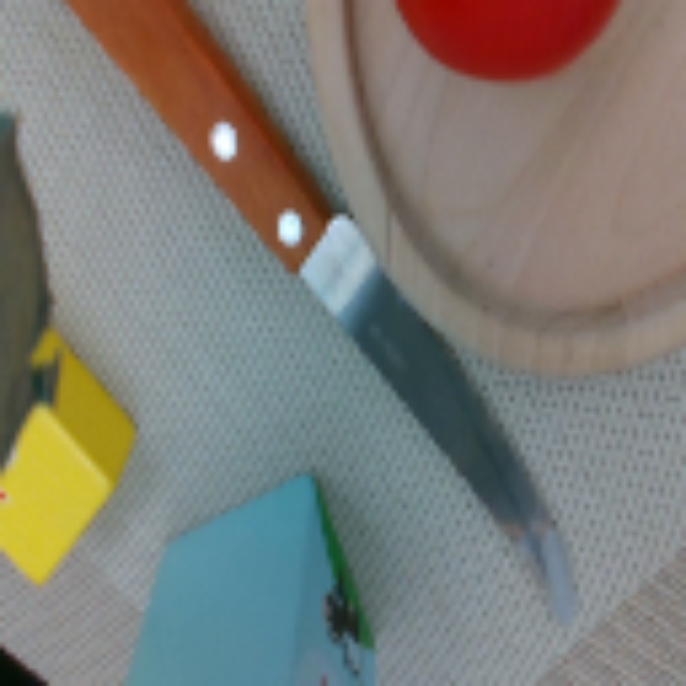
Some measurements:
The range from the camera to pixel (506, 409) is 0.176m.
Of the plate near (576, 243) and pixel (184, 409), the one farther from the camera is pixel (184, 409).
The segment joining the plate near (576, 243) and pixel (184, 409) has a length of 0.106m.
